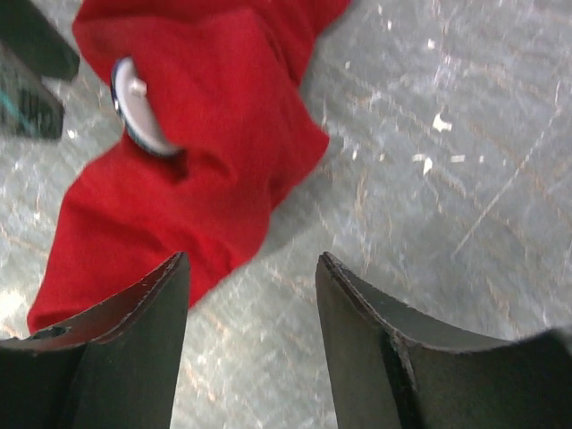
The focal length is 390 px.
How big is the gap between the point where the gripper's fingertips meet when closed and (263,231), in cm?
4.8

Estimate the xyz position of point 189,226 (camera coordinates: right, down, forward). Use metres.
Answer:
(-0.049, 0.006, 0.191)

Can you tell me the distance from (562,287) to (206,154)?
0.710ft

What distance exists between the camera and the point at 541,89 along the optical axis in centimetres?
22.8

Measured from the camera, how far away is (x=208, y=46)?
0.15 meters

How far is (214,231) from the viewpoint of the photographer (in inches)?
7.11

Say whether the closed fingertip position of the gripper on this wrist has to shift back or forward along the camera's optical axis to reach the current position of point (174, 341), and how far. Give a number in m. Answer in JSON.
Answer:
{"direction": "back", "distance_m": 0.031}

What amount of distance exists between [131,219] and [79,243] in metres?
0.03

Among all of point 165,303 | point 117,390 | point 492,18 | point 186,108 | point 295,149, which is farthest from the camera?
point 492,18

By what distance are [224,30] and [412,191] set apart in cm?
14.0

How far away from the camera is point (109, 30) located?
17.6 cm

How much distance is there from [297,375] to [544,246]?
0.16 metres

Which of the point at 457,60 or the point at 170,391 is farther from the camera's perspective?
the point at 457,60

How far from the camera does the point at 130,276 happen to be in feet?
0.67

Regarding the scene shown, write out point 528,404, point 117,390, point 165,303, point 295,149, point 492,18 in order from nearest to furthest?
point 528,404 < point 117,390 < point 165,303 < point 295,149 < point 492,18

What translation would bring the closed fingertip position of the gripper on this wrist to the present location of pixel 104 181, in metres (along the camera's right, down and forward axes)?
(-0.077, -0.034, 0.037)

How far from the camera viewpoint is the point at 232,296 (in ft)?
0.78

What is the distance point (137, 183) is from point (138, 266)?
0.06m

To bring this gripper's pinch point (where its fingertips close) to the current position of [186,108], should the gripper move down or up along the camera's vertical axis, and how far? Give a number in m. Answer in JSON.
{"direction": "up", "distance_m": 0.057}

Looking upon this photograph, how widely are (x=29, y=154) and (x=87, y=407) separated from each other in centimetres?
23.8

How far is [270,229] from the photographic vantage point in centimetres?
23.6

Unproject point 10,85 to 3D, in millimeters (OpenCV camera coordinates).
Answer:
(-77, -36, 101)

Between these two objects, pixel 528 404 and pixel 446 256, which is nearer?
pixel 528 404

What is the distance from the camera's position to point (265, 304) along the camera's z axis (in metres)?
0.24

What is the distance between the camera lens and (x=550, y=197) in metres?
0.23

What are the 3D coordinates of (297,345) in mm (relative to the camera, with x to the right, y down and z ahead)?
(6, 80, 238)

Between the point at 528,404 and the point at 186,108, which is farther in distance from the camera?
the point at 186,108
